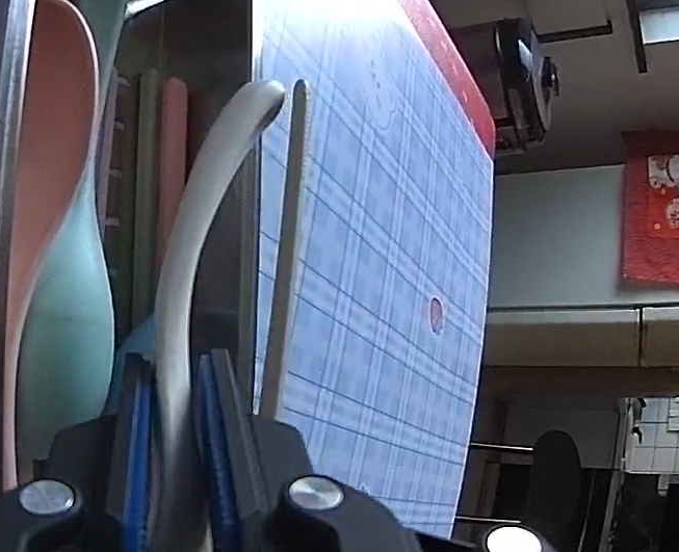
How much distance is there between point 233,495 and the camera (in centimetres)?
8.4

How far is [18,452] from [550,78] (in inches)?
52.70

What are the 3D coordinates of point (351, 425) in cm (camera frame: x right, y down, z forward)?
(0.9, 8.2, 35.0)

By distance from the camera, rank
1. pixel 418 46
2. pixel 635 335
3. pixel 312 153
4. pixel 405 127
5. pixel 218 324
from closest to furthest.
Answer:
1. pixel 218 324
2. pixel 312 153
3. pixel 405 127
4. pixel 418 46
5. pixel 635 335

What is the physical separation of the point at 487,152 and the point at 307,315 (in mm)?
367

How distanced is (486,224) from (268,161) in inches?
13.87

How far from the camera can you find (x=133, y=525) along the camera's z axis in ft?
0.249

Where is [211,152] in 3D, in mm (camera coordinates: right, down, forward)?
(-27, -27, 135)

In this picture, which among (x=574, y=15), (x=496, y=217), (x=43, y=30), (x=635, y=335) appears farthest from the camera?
(x=496, y=217)

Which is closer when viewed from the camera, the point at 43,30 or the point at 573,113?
the point at 43,30

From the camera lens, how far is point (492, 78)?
1219 millimetres

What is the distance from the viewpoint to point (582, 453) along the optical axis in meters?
3.401

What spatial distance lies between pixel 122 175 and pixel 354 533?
0.158 m

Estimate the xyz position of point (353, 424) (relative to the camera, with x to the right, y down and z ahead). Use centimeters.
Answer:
(1.0, 8.2, 35.2)

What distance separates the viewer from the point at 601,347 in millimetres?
1882

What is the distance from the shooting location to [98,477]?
0.083 meters

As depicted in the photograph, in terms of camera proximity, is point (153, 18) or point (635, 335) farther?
point (635, 335)

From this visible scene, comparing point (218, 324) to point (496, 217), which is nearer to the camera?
point (218, 324)

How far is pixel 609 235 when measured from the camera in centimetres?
173.8

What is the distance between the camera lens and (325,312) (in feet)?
1.059

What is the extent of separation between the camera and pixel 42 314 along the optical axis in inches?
5.78

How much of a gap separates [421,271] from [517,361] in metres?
1.826

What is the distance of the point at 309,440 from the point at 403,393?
0.389 ft
